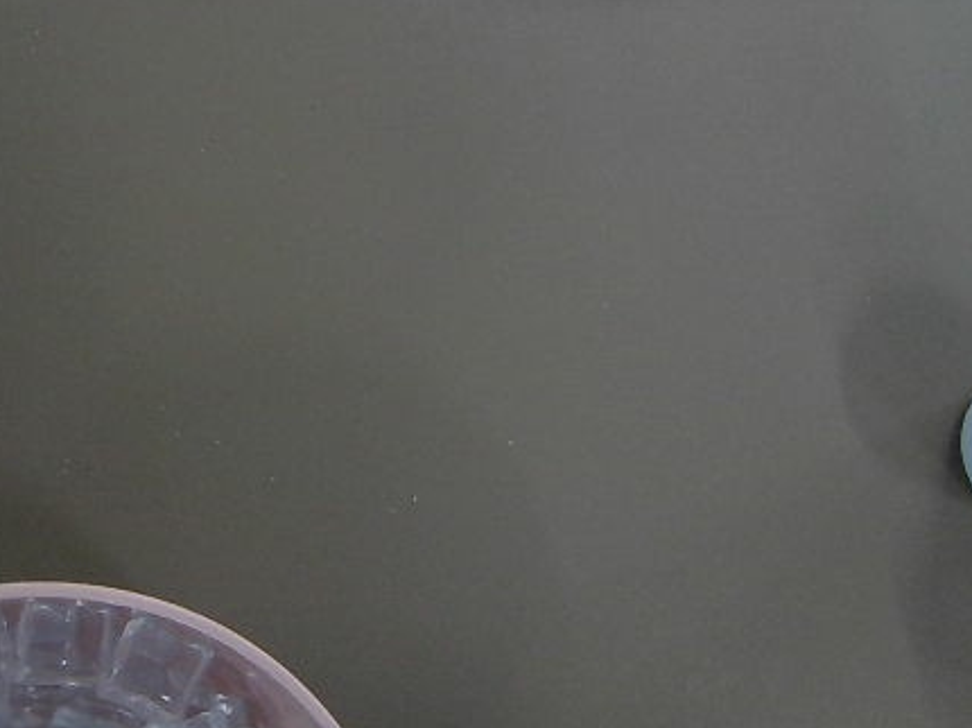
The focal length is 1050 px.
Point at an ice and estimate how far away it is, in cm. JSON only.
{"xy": [159, 668], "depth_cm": 29.7}
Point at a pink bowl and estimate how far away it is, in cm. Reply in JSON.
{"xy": [249, 670], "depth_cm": 29.6}
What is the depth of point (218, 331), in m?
0.38
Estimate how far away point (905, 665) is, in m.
0.41
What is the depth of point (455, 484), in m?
0.39
